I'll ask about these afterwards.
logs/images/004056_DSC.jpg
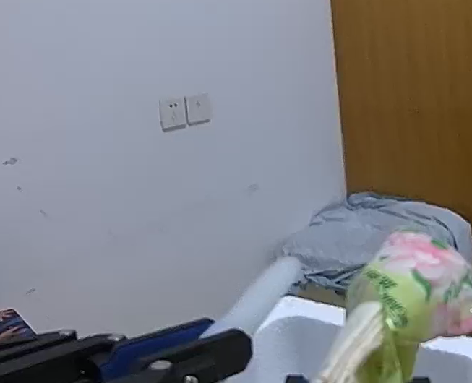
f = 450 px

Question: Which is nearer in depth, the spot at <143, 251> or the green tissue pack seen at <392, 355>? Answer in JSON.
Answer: {"result": "green tissue pack seen at <392, 355>"}

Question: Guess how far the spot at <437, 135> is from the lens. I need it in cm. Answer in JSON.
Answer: {"result_cm": 150.1}

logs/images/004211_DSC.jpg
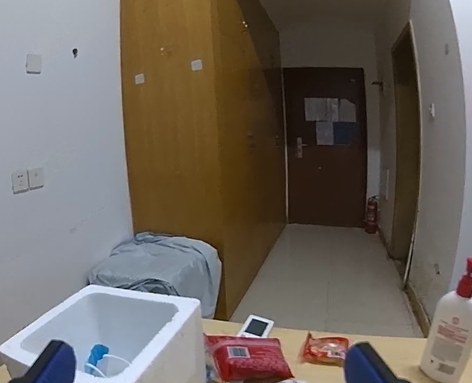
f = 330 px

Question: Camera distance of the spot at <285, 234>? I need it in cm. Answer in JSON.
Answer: {"result_cm": 381.4}

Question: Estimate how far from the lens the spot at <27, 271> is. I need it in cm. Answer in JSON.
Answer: {"result_cm": 114.2}

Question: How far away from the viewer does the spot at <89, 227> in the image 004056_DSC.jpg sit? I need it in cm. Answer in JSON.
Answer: {"result_cm": 110.1}

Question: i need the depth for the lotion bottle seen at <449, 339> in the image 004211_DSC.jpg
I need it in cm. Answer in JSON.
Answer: {"result_cm": 36.0}

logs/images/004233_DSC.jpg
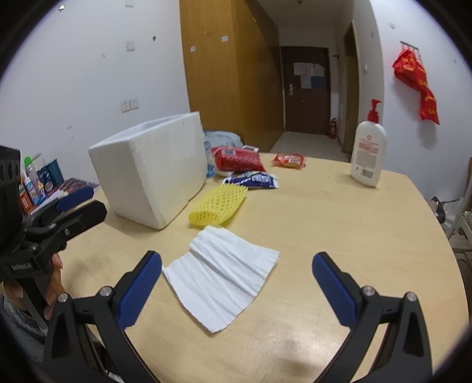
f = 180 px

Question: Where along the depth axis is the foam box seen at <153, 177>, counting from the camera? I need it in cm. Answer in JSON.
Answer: {"result_cm": 25.1}

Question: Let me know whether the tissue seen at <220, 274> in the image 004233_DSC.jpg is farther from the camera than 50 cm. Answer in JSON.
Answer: {"result": false}

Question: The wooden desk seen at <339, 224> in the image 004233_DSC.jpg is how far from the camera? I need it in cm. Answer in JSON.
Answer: {"result_cm": 25.8}

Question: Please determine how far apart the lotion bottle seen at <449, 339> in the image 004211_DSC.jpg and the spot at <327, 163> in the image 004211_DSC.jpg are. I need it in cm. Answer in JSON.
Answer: {"result_cm": 381.0}

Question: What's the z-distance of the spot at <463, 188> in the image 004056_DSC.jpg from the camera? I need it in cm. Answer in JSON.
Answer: {"result_cm": 147.2}

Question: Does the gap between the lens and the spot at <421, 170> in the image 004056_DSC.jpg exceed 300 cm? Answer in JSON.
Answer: {"result": false}

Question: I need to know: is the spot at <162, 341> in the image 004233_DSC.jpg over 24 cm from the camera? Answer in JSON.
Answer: {"result": false}

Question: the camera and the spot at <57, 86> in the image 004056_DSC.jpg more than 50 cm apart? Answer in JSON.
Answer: {"result": true}

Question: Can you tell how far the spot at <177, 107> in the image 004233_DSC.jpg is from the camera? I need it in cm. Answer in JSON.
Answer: {"result_cm": 155.7}

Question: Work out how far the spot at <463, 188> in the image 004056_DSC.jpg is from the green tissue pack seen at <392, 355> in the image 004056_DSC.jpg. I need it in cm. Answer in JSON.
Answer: {"result_cm": 158.9}

